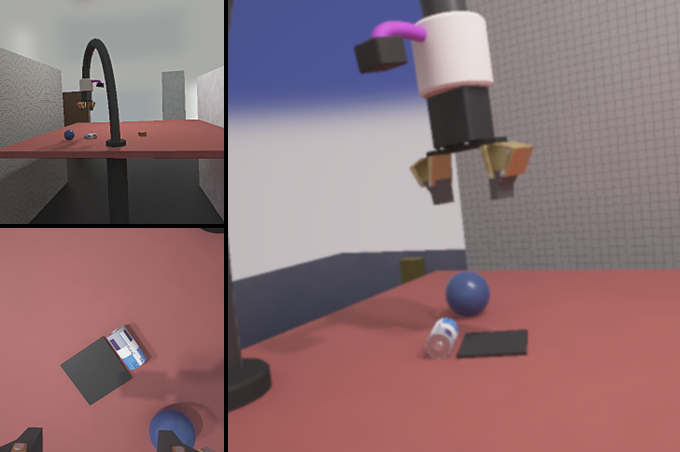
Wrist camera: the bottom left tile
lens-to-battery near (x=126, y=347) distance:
25 cm
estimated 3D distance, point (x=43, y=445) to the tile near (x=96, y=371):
13 cm
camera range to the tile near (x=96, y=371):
28 cm
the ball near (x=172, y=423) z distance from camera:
24 cm
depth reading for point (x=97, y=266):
26 cm
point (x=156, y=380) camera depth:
28 cm
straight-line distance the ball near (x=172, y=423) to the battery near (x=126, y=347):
10 cm
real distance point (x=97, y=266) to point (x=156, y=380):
16 cm
